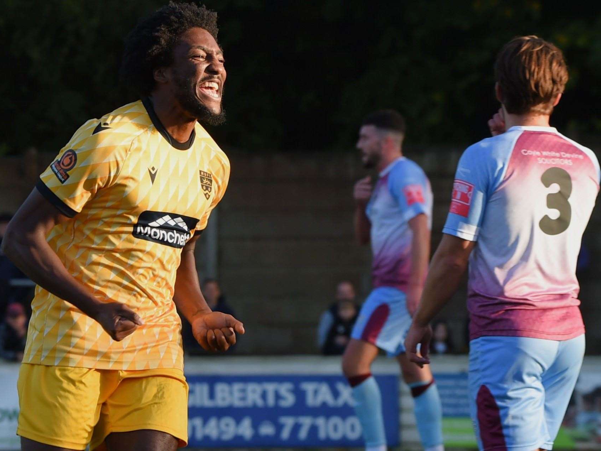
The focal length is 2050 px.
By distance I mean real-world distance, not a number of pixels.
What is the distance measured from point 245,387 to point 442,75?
8432 millimetres

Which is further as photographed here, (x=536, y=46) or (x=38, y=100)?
(x=38, y=100)

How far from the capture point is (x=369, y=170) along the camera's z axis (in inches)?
921

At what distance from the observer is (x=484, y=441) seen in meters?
7.64

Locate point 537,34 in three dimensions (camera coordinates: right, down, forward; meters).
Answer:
(2.86, -2.30, 24.68)

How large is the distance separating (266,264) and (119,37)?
353cm

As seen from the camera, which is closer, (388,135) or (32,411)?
(32,411)

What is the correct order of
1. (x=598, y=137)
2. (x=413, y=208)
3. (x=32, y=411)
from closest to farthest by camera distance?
(x=32, y=411), (x=413, y=208), (x=598, y=137)

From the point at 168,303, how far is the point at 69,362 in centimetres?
68

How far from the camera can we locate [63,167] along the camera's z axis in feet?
22.5

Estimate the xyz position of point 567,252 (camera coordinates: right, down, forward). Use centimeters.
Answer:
(101, 10, 773)

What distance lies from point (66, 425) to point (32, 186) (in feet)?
54.2

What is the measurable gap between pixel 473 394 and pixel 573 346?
420 mm

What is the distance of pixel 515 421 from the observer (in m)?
7.46

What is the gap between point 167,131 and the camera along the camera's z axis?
7522 millimetres

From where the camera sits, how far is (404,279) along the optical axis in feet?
44.7

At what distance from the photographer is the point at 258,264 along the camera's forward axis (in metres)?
23.8

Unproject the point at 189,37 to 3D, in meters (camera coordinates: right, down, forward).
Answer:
(-0.41, -0.70, 7.62)

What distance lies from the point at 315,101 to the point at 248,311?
396cm

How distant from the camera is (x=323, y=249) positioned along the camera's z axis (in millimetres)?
23704

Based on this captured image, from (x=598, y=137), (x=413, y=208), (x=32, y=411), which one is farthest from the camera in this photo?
(x=598, y=137)

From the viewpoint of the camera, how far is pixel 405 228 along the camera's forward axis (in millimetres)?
13603

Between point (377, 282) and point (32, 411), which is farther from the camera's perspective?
point (377, 282)
